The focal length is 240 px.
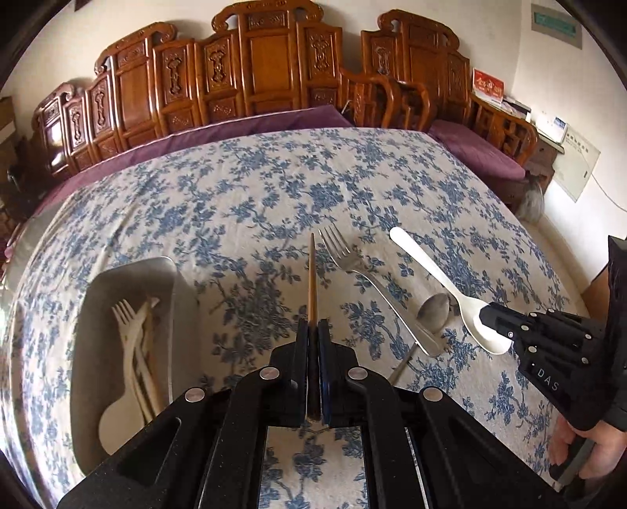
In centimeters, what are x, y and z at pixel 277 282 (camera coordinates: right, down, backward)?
(-3.6, 1.6, -24.2)

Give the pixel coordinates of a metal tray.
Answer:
(173, 282)

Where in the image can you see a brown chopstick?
(312, 278)

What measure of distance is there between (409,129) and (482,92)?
944 millimetres

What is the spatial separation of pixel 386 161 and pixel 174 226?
382mm

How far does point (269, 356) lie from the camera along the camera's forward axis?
195mm

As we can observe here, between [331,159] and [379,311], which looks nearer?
[379,311]

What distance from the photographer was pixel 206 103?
0.86 m

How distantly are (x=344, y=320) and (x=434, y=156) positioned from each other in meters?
0.45

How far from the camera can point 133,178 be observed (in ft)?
1.34

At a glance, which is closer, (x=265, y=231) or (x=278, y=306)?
(x=278, y=306)

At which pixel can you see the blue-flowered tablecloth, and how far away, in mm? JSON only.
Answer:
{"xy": [243, 188], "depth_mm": 348}

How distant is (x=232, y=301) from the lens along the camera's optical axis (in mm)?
228

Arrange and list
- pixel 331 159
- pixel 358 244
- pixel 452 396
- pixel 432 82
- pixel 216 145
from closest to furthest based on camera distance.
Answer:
pixel 452 396 < pixel 358 244 < pixel 331 159 < pixel 216 145 < pixel 432 82

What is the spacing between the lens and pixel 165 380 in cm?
17.1

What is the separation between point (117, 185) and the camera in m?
0.40

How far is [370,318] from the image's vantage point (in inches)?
8.55

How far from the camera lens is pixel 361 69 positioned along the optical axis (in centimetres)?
88.9

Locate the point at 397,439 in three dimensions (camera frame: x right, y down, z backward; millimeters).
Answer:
(20, 40, -43)

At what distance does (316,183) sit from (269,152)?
5.99 inches
